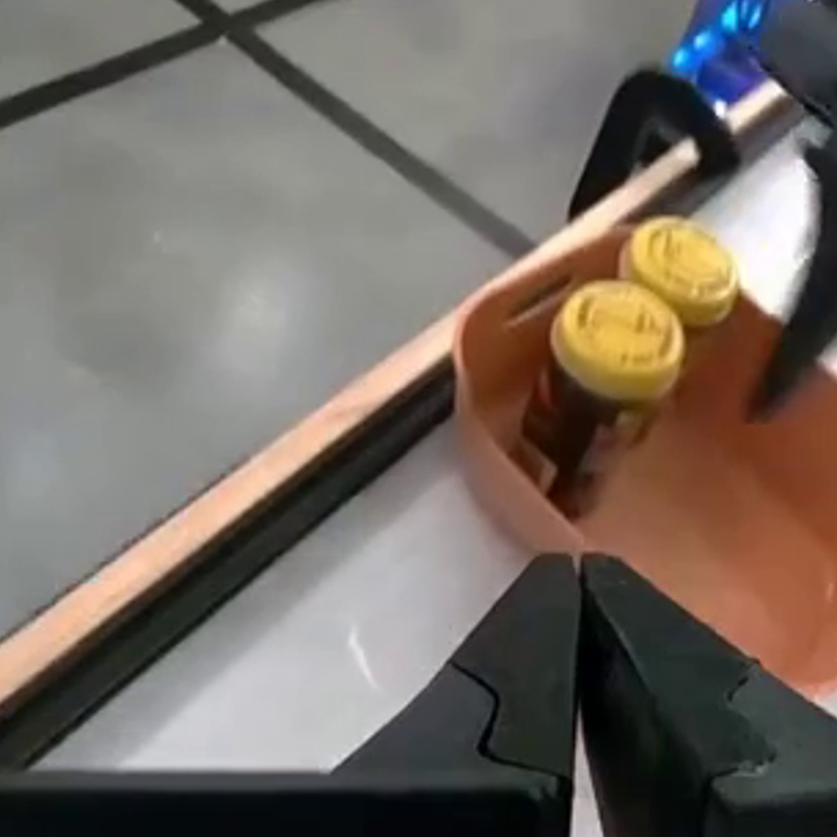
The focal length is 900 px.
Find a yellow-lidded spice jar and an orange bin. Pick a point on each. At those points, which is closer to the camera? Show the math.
Yellow-lidded spice jar: at (609, 378), depth ~ 32.9 cm
Orange bin: at (744, 505), depth ~ 43.4 cm
Depths: 32.9 < 43.4
Closer to the camera: yellow-lidded spice jar
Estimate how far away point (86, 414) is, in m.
1.352
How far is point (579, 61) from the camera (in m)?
2.150
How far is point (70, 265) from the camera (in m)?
1.495
